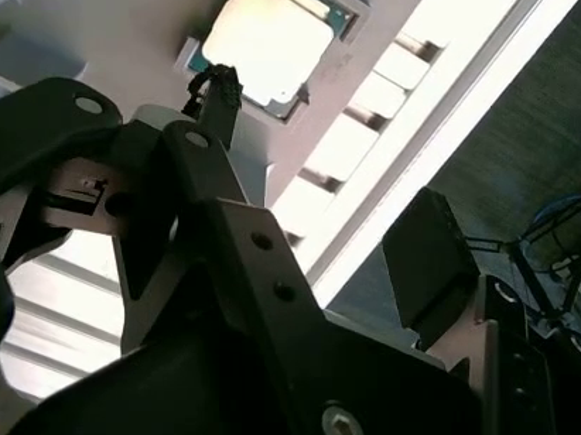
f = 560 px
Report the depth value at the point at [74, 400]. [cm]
6.3 cm.
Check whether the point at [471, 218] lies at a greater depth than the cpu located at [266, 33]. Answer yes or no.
Yes.
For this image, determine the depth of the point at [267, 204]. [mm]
286 mm.
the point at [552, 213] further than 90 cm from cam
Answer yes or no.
Yes.
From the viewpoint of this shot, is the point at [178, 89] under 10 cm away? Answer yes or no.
No.
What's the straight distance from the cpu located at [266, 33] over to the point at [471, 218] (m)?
1.194 m.
